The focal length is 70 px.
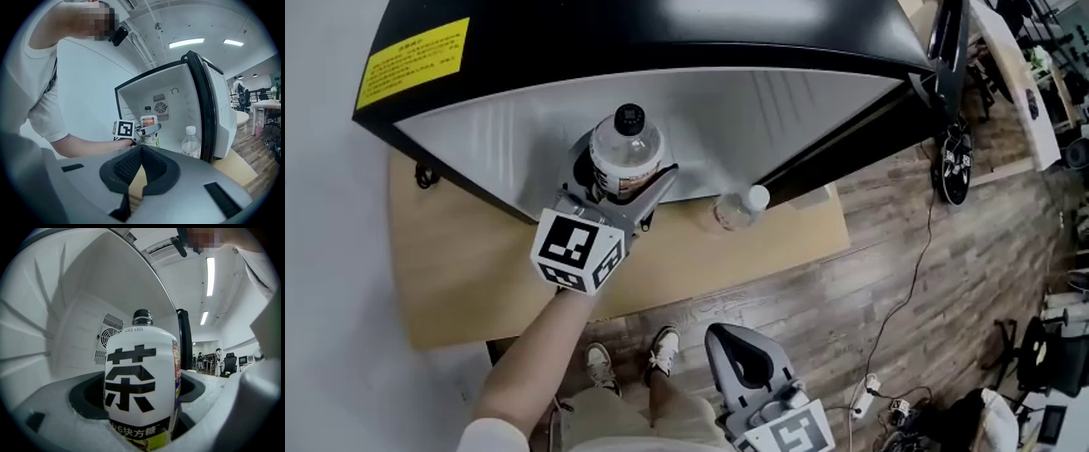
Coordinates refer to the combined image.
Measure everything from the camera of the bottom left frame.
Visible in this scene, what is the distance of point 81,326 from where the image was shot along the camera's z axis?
6.36 inches

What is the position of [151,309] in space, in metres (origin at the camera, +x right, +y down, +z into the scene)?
(0.044, -0.125, 0.263)

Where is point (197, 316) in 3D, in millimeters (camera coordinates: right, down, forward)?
(3259, -1323, 2988)

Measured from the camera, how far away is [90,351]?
179 mm

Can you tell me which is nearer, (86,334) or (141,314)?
(141,314)

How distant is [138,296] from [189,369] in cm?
32.6

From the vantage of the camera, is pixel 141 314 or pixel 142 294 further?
pixel 142 294

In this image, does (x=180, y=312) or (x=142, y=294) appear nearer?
(x=142, y=294)

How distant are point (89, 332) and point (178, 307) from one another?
3736 millimetres

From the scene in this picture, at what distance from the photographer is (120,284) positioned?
15.7 centimetres

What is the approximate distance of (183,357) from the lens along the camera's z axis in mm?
224

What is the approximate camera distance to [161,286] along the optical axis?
0.157m

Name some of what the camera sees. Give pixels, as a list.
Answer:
- bottle (141, 394)

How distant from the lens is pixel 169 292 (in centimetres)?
220.5

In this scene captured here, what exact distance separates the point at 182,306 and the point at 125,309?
3.593 meters

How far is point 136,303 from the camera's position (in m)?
0.233

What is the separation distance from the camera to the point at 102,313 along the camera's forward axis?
8.53 inches

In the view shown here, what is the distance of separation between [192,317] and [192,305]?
1048mm
